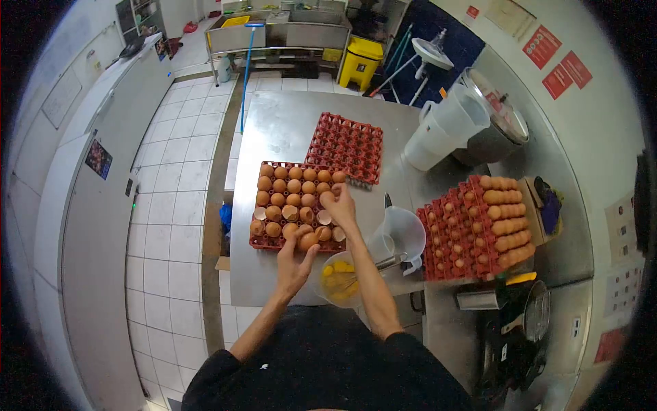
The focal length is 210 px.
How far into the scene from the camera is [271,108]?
2.792 feet

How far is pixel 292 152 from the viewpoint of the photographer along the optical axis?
772 millimetres

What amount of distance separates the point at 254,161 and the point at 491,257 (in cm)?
83.8

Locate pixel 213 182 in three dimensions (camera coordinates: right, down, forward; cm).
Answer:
(-93.5, -17.2, 150.8)

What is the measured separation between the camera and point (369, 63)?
6.022 feet

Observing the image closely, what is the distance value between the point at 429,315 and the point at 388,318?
0.446 metres

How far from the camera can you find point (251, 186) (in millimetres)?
697

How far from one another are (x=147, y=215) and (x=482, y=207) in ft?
6.775

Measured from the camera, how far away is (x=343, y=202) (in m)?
0.519

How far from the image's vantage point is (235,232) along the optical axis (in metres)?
0.647

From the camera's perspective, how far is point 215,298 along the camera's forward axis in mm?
1222

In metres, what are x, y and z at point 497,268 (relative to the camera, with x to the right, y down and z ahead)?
(0.441, 0.169, 0.403)

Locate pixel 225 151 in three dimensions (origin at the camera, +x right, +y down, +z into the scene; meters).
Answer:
(-0.878, -0.444, 1.581)

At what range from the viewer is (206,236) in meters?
1.373

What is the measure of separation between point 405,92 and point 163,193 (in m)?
2.545

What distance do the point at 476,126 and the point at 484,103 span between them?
6.46 inches

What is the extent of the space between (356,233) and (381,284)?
0.418 ft

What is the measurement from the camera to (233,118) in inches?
66.57
